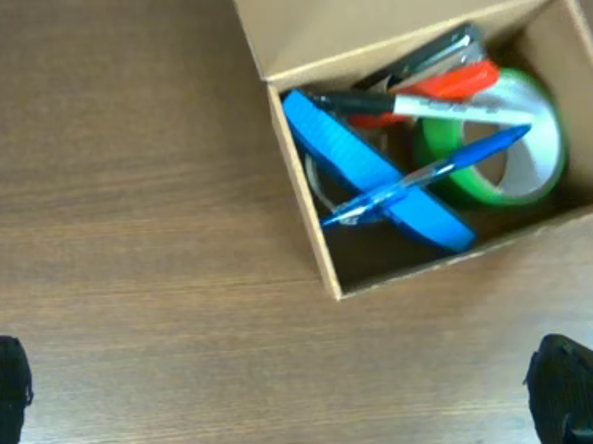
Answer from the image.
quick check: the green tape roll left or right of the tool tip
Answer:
right
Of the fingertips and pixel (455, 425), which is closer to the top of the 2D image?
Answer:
the fingertips
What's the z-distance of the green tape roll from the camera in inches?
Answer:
13.8 inches
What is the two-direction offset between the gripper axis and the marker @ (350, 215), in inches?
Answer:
right: 1.5 inches, then down: 3.3 inches
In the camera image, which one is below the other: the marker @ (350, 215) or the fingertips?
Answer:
the fingertips
